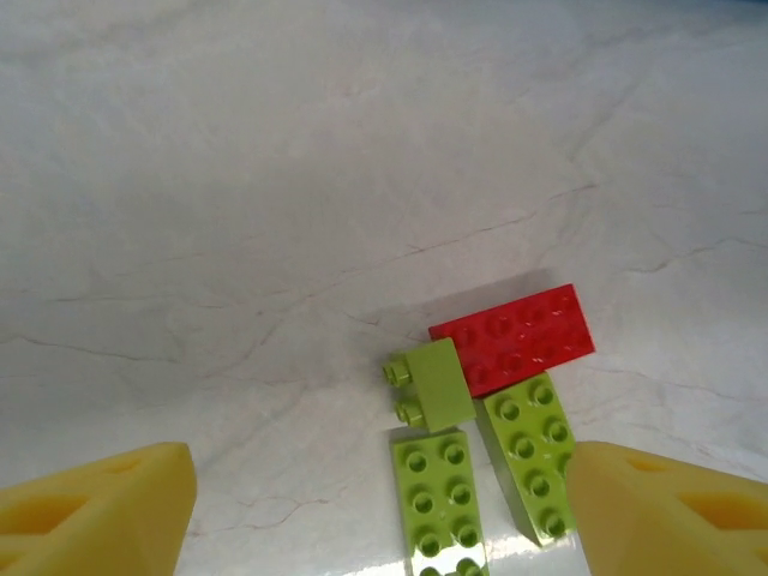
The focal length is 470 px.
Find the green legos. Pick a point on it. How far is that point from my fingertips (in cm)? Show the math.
Where the fingertips would meet: at (381, 467), depth ≈ 9.3 cm
Green legos: at (437, 498), depth ≈ 18.9 cm
Ahead = object depth − fingertip depth = 18.9 − 9.3 = 9.6 cm
Right of the fingertips ≈ 2.4 cm
Down from the fingertips ≈ 4.9 cm
Distance = √(ahead² + right² + down²) = √(9.6² + 2.4² + 4.9²) = 11.0 cm
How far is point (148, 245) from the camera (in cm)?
19.4
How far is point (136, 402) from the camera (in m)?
0.184
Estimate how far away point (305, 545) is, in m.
0.187
